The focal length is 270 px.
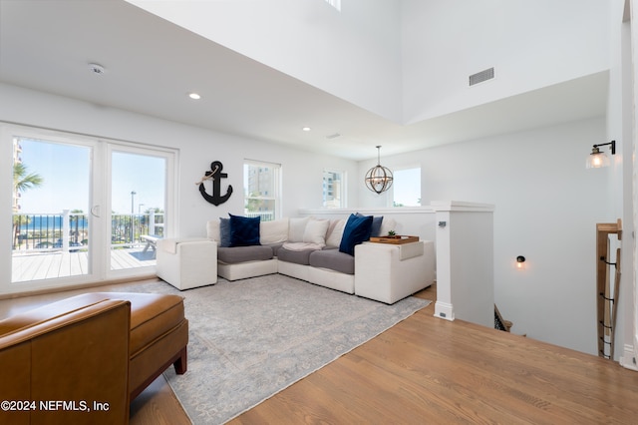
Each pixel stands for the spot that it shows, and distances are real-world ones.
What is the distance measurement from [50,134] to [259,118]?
2.65m

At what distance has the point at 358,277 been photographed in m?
3.09

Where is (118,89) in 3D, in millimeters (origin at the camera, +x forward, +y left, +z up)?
(3162, 2377, 1457)

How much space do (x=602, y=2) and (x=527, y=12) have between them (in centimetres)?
67

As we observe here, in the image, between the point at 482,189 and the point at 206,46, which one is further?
the point at 482,189

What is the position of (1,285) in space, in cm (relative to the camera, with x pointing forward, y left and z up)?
(310, 368, -85)

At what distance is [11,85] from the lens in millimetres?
3107

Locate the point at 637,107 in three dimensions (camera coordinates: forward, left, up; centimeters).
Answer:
(111, -132, 44)

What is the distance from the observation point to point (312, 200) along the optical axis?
6332 mm

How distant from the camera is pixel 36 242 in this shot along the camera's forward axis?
11.1 ft

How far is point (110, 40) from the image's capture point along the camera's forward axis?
7.47ft

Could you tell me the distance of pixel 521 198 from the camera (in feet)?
14.9

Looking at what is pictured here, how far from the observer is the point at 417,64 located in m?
4.27

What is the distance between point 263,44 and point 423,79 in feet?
8.77

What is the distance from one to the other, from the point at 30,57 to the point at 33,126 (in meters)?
1.12

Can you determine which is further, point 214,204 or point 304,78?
point 214,204

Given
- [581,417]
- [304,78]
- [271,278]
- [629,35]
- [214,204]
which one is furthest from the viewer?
[214,204]

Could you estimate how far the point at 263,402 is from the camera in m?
1.39

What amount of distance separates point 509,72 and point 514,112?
656 millimetres

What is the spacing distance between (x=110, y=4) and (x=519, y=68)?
418cm

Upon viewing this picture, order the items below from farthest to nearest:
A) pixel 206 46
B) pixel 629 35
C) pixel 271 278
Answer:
pixel 271 278 → pixel 206 46 → pixel 629 35

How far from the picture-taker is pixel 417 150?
19.6 feet

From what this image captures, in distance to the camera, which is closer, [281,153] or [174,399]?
[174,399]
